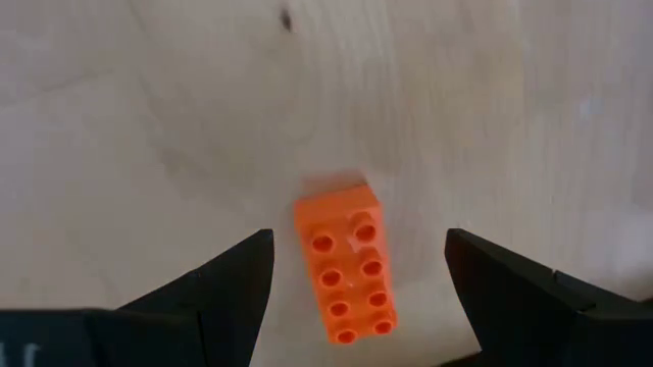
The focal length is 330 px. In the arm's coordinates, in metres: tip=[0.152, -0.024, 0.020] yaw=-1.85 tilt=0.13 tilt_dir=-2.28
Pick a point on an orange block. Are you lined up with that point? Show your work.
Orange block: at (339, 217)
Spot straight below the gripper: (354, 226)
Offset right in the image: about -0.005 m
Offset up in the image: about 0.003 m
Image right, in the arm's axes = (cos(yaw), sin(yaw)) = (cos(-1.85), sin(-1.85)) = (-0.276, -0.961)
Image up, in the arm's axes = (-sin(yaw), cos(yaw)) = (0.961, -0.276)
Move = offset right * image right + offset up * image up = -0.005 * (-0.276, -0.961) + 0.003 * (0.961, -0.276) = (0.004, 0.004) m
New position = tip + move = (0.152, -0.024) + (0.004, 0.004) = (0.156, -0.020) m
Distance to move = sqrt(0.004^2 + 0.004^2) = 0.006 m
Lined up (within 0.02 m)? 0.006 < 0.02, so yes
